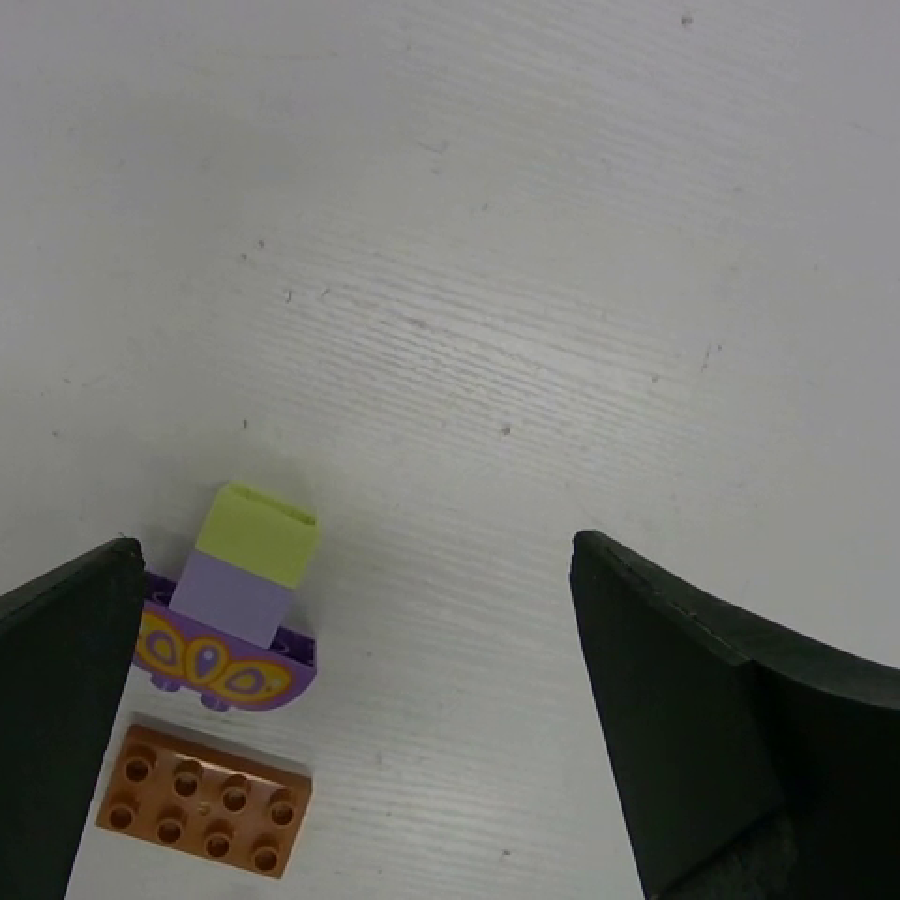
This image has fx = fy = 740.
Before I do anything, I need to know how wide the orange-brown lego is. Use centimetres. 3.3
Determine the length of the orange-brown lego. Use centimetres. 6.3
How far back from the lens is the orange-brown lego? Use centimetres. 23.6
